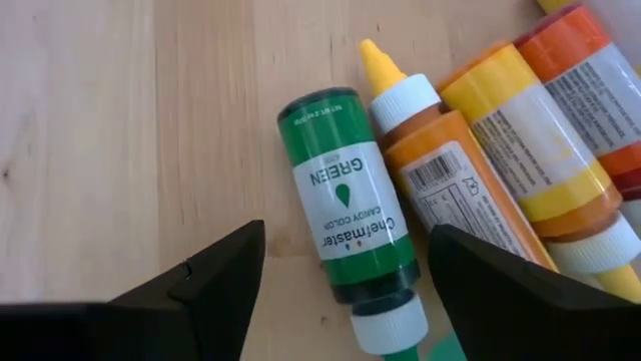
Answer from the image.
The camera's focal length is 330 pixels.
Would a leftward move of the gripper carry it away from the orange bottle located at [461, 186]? Yep.
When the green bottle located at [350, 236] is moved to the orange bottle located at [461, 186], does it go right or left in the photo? Right.
